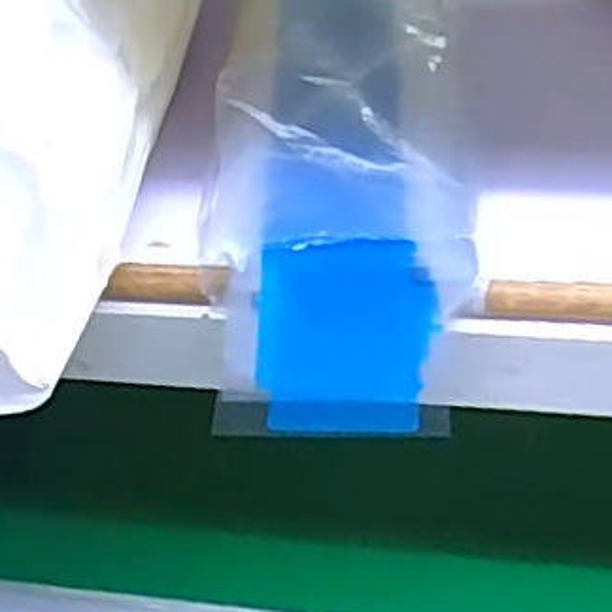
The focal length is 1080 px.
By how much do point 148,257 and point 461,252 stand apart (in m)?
0.102

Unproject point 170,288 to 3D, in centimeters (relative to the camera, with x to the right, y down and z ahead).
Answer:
(-4.4, -0.6, 34.9)

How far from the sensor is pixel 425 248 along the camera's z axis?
323 millimetres

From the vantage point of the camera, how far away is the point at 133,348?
382mm

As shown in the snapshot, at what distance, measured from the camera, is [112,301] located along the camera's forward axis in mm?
352

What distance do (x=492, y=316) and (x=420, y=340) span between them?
0.032 metres

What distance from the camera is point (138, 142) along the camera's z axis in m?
0.328

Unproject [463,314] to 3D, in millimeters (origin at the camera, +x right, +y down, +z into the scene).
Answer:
(46, 3, 325)

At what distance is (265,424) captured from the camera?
30.5cm

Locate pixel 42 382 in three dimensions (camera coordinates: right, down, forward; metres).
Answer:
(-0.074, 0.022, 0.299)

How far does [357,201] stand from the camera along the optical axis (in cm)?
32.7

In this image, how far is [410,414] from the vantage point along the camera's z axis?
0.303 m

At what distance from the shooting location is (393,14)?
392 millimetres

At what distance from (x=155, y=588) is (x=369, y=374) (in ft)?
1.240

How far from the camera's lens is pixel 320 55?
373mm
